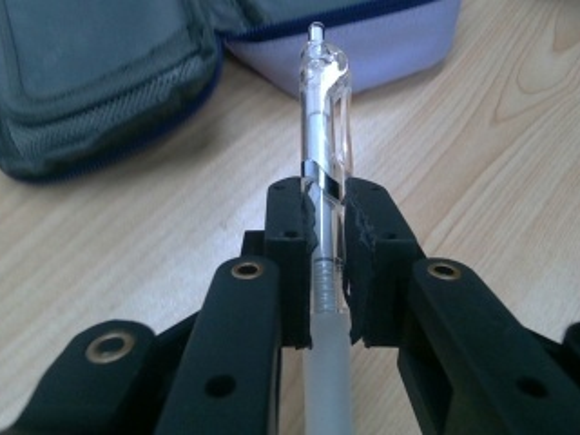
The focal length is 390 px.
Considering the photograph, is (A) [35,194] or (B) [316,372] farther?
(A) [35,194]

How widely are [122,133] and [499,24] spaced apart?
0.696ft

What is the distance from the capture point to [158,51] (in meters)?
0.155

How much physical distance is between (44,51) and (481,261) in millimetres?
201

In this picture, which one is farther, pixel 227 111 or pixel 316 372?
pixel 227 111

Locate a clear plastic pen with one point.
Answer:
[323, 136]

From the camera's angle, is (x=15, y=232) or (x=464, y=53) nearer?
(x=15, y=232)

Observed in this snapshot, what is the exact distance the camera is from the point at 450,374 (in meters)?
0.059

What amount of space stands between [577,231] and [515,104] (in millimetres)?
70

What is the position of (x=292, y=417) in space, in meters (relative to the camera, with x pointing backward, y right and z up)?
(-0.128, 0.001, -0.066)

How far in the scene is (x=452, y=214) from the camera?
16.5 centimetres

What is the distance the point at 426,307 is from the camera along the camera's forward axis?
6.8 cm

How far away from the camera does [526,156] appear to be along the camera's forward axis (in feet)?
0.593

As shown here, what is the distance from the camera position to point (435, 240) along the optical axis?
0.522 feet

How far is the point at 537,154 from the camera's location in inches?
7.14

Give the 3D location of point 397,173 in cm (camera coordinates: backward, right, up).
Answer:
(-17.2, 4.8, 2.0)

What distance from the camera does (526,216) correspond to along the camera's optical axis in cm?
16.6

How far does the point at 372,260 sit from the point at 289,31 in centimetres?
11.7
